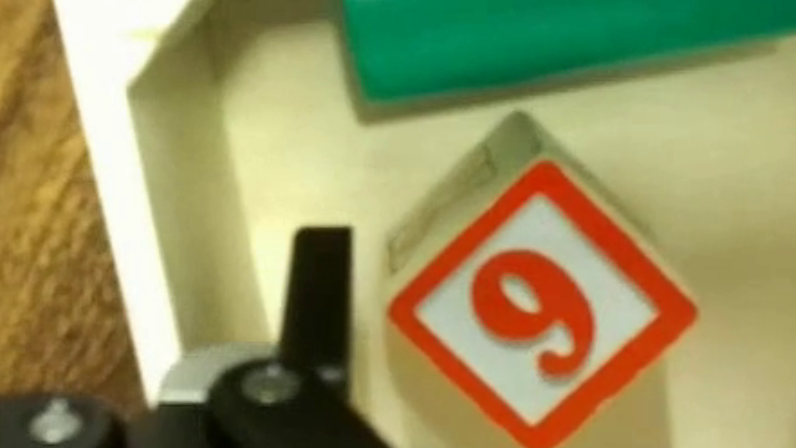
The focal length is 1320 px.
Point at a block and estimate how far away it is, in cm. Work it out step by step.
Position in the image: (538, 309)
Edge pixels: (444, 376), (616, 203)
Span in the image = √((616 - 444)² + (376 - 203)²) = 244 px
True span ≈ 3.2 cm
Distance from the camera = focal length × true span / span in the image = 1320 × 3.2 / 244 = 17.3 cm
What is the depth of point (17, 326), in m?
0.20
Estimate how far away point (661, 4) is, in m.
0.17
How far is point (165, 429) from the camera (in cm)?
12.2
